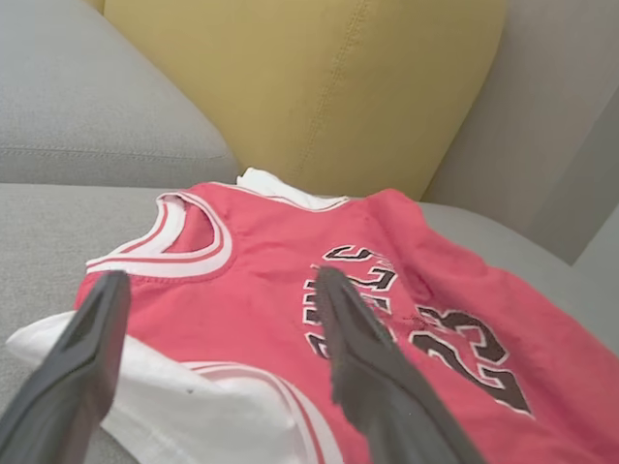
From the camera, how far is the spot at pixel (108, 120)?
approx. 22.5 inches
What's the spatial distance between the spot at pixel (108, 120) and the spot at pixel (77, 420)?
approx. 22.6 inches
Which of the spot at pixel (419, 104) or the spot at pixel (77, 420) is the shorter distance from the camera?
the spot at pixel (77, 420)
Which is closest to the camera between the spot at pixel (171, 340) and the spot at pixel (321, 447)?
the spot at pixel (321, 447)
